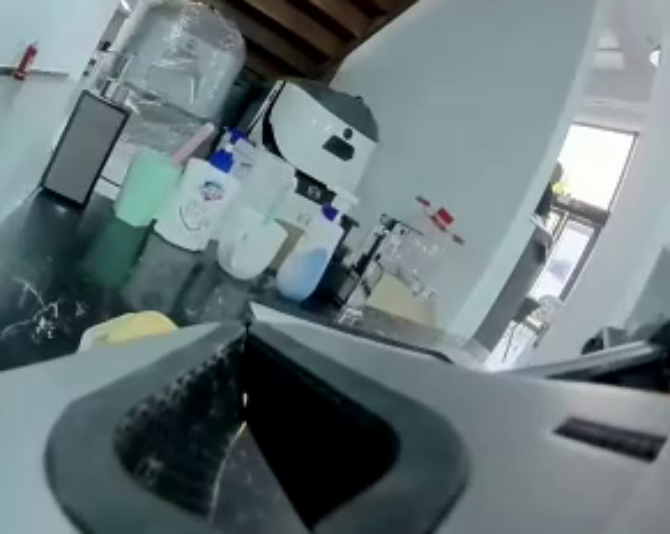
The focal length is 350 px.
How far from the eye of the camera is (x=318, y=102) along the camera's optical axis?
1403 mm

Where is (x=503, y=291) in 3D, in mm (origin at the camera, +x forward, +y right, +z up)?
(1751, 819, -142)

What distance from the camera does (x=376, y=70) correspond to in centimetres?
190.1

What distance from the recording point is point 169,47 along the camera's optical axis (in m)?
1.03

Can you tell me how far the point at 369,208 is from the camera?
165.4 cm

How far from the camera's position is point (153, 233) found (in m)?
0.40

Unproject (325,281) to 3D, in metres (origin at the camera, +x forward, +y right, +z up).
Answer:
(0.583, -0.014, -0.025)

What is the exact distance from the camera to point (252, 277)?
0.47 metres

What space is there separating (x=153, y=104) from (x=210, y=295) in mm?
1094

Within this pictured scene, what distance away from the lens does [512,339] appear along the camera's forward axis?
10.483 feet

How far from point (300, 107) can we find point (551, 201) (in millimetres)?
1738

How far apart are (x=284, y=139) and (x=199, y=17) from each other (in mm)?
628

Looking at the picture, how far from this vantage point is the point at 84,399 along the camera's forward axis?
0.06 metres

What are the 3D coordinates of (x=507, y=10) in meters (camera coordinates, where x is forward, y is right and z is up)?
(1.270, 0.851, 1.065)

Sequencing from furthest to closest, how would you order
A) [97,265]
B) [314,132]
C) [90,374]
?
[314,132], [97,265], [90,374]

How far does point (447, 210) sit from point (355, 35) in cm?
138.9

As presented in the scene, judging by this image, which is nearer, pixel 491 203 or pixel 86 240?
pixel 86 240

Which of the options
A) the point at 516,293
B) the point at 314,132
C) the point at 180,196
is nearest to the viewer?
the point at 180,196

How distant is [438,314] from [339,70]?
1835 millimetres

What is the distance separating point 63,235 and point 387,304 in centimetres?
79.0

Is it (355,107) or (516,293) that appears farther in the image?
(516,293)

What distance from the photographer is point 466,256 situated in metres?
1.26

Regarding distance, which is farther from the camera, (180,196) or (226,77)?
(226,77)
